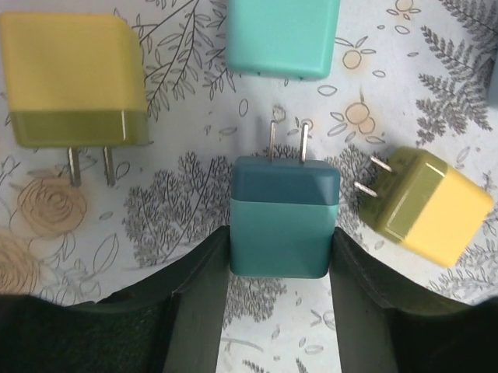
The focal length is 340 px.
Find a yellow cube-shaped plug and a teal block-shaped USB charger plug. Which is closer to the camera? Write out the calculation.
Yellow cube-shaped plug: pixel (426, 207), depth ≈ 14.1 cm
Teal block-shaped USB charger plug: pixel (281, 30), depth ≈ 11.9 cm
Depths: 11.9 < 14.1
Closer: teal block-shaped USB charger plug
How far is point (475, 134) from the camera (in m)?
0.167
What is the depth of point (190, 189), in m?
0.152
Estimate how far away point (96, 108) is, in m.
0.114
